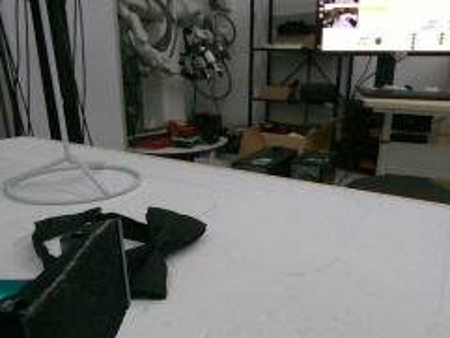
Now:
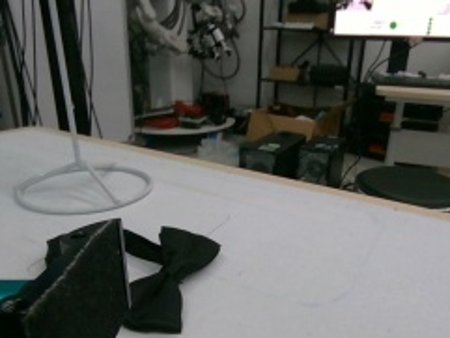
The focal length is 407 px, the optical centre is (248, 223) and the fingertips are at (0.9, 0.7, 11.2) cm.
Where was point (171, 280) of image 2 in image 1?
[157, 252]
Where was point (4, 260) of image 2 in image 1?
out of view
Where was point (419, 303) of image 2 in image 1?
[402, 272]
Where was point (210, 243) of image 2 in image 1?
[196, 222]
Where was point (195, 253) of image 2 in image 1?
[181, 230]
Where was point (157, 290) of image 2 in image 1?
[143, 260]
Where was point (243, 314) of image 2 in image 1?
[228, 283]
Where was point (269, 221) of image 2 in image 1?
[256, 207]
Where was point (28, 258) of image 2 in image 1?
[16, 239]
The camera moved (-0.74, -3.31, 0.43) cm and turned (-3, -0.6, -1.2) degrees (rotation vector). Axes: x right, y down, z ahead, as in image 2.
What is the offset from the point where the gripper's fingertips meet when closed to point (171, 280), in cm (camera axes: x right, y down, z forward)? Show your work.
In image 1: (157, 252)
Lens distortion: small
Corrected for the turn = (157, 252) rotated by (3, 0.6, 1.2) degrees = (161, 229)
Parallax in y = 229 - 280 = -51 px
Pixels from centre = 229 - 223 = 6 px
Depth = (focal length * move down - pixels from centre * move ahead) / parallax = (407 * (-3.31) - 6 * 0.43) / (-51) = (-1347.17 - 2.58) / (-51) = -1349.75 / (-51) = 26.5 cm
Right of the camera = (x - centre x) * depth / focal length = (171 - 248) * 26.5 / 407 = -5.0 cm
Down from the camera = (y - centre y) * depth / focal length = (280 - 223) * 26.5 / 407 = 3.7 cm
Offset = (right, down, depth) - fingertips = (-5.0, 3.7, 26.5) - (0.9, 0.7, 11.2) = (-5.9, 3.0, 15.3) cm
Between the fingers? no
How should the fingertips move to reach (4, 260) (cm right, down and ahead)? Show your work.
In image 1: out of view, so can't triangulate
Depth by eye ≈ 30.1 cm
Right of the camera ≈ -18.2 cm
Down from the camera ≈ 2.8 cm
Offset = (right, down, depth) - fingertips = (-18.2, 2.8, 30.1) - (0.9, 0.7, 11.2) = (-19.1, 2.1, 18.9) cm
Between the fingers? no
